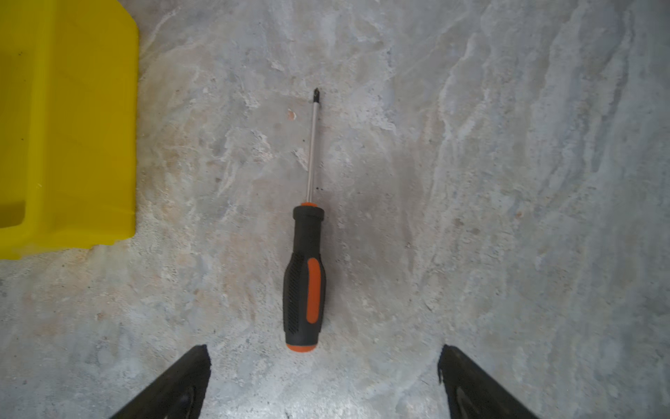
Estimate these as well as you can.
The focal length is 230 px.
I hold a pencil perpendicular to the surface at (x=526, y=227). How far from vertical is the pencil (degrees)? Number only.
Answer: 0
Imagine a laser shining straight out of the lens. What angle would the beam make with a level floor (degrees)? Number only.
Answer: 76
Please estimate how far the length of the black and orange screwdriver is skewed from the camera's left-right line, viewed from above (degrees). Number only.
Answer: 89
